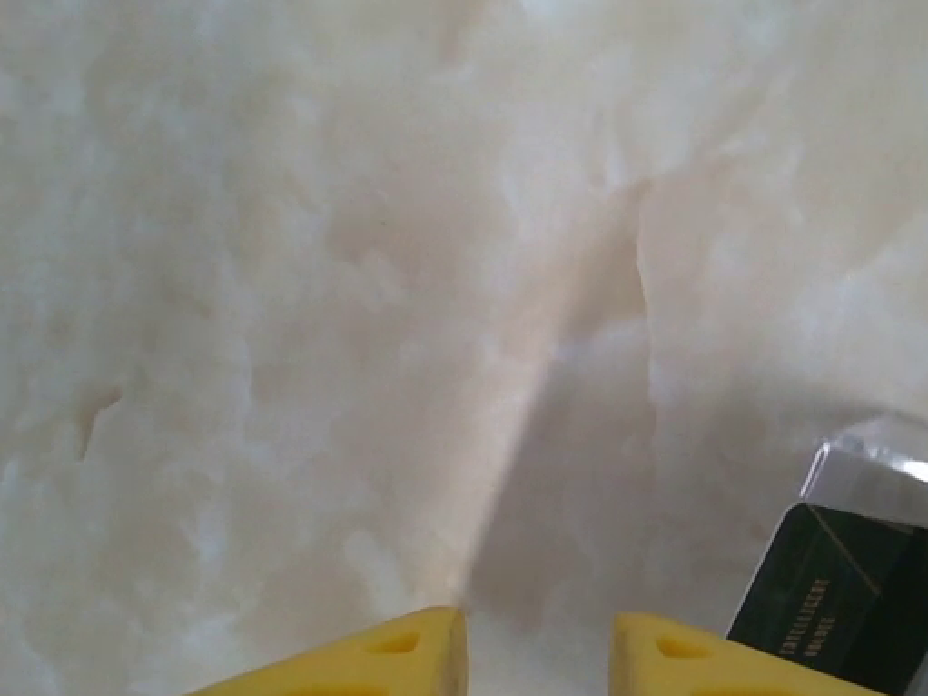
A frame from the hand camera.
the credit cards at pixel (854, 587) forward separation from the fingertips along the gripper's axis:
2.5 centimetres
